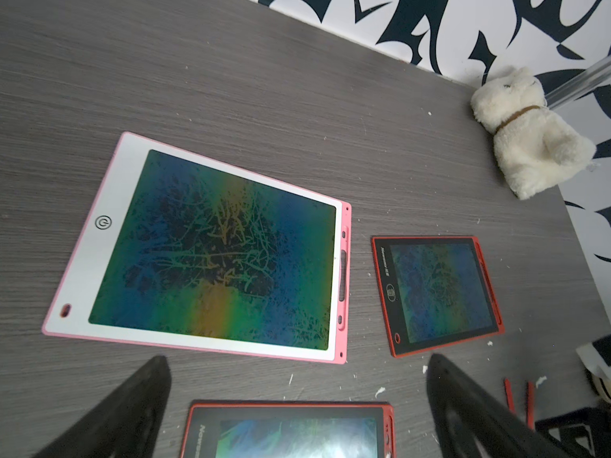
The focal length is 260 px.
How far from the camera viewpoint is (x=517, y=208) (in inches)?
22.04

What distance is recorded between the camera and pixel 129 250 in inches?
9.60

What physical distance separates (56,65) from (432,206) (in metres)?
0.528

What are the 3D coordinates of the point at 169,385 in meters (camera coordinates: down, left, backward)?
(0.055, 0.051, -0.097)

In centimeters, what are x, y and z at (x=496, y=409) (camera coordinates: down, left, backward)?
(4.4, -4.9, -7.2)

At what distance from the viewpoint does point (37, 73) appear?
0.255m

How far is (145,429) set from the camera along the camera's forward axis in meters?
0.081

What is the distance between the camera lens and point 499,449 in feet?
0.221

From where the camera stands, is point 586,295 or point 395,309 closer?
point 395,309

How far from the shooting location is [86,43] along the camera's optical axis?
28.5cm

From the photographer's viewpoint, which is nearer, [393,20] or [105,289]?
[105,289]

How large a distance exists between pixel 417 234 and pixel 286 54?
0.334 m

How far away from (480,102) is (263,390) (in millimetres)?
644

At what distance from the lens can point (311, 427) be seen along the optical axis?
26.9 cm

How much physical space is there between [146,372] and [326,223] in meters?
0.282

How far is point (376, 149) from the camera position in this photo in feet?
1.430

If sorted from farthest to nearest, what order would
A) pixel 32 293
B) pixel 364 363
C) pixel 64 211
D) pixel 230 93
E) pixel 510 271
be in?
pixel 510 271 → pixel 230 93 → pixel 364 363 → pixel 64 211 → pixel 32 293

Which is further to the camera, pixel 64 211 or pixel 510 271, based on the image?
pixel 510 271

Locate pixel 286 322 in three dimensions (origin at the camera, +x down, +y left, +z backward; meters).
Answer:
(0.095, 0.021, -0.289)

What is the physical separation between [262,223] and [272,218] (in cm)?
1.4

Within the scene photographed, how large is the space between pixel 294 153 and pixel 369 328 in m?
0.233

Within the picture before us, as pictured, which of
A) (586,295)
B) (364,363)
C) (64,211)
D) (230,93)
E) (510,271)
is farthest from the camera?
(586,295)

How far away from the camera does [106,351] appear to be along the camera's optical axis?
217 millimetres
